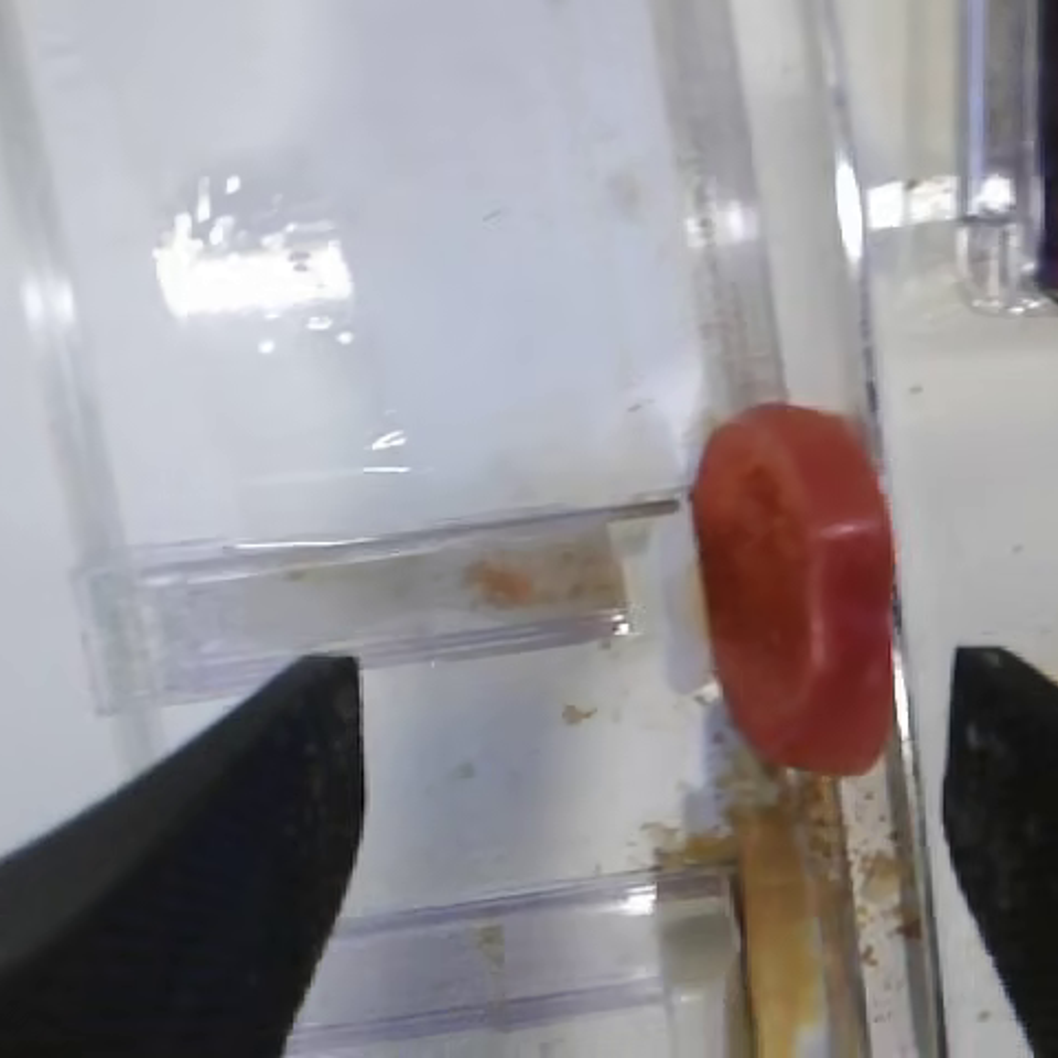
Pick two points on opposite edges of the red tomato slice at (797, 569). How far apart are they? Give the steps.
Physical size ≈ 8.2 cm
Endpoints: (775, 405), (825, 774)
Apparent size = sqrt((825 - 775)^2 + (774 - 405)^2) = 372 px
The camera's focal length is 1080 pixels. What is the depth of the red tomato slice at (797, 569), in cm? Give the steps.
Distance = focal length * physical size / apparent size = 1080 * 8.2 / 372 = 23.8 cm
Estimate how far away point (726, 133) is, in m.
0.274
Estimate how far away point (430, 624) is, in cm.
28.3
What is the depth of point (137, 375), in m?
0.274
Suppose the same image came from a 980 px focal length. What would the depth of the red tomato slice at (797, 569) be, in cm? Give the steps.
Distance = focal length * physical size / apparent size = 980 * 8.2 / 372 = 21.6 cm
